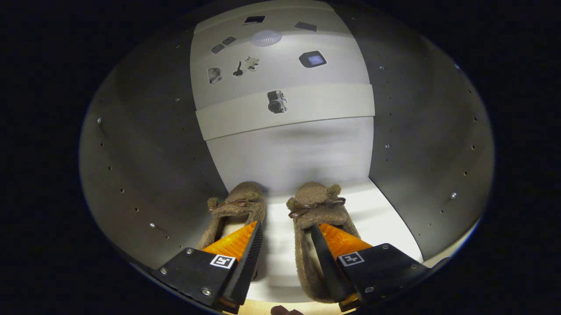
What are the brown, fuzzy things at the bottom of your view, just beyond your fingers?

A pair of slippers

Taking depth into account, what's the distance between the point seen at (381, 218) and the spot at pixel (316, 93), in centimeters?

about 25.8 centimetres

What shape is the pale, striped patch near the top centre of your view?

It is oval.

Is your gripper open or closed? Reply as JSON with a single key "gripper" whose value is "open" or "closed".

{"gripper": "open"}

